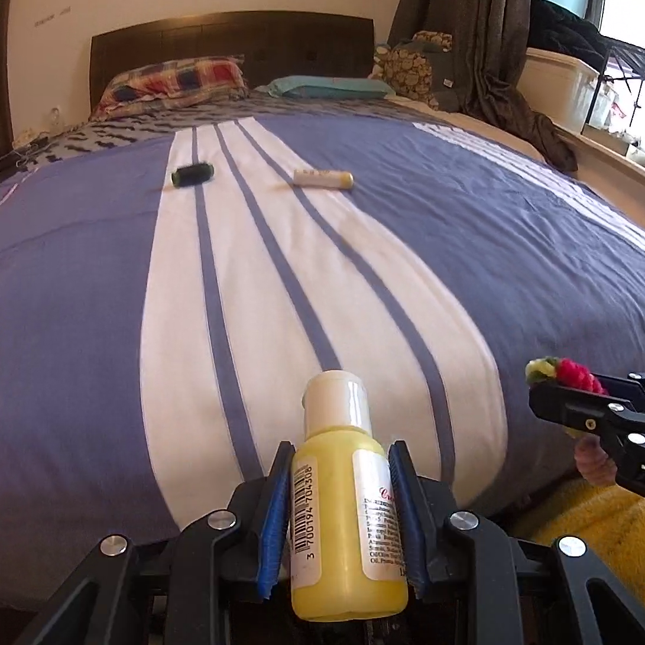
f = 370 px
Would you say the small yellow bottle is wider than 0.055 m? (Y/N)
N
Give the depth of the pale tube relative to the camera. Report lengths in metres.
0.369 m
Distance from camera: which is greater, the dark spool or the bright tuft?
the dark spool
